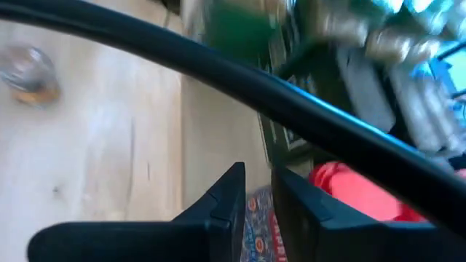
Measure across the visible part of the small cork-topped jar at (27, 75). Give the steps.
Physical size ≈ 6.4 cm
Edge pixels: (18, 44), (36, 105)
Size in pixels = √((36 - 18)² + (105 - 44)²) = 64 px
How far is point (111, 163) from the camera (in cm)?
26.6
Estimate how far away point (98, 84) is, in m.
0.291
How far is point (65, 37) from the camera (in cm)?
29.3
